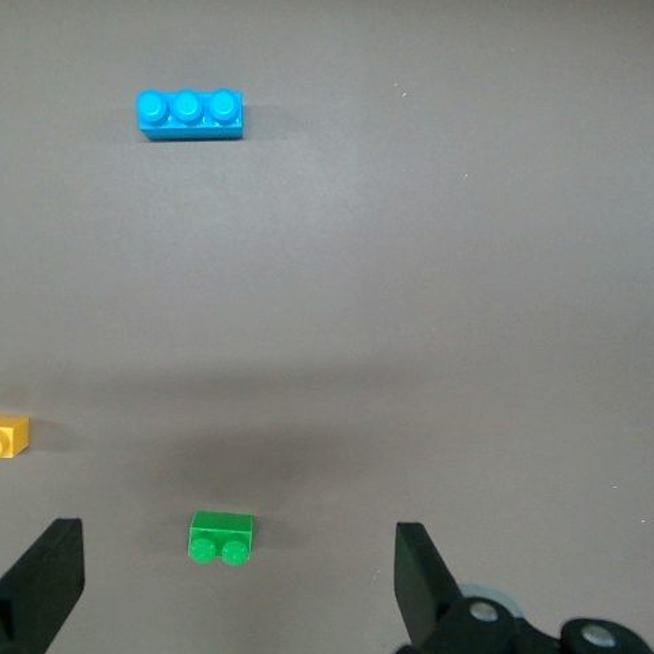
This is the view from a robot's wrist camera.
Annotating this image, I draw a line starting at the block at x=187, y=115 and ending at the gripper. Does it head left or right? right
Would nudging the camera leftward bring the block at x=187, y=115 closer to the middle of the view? yes
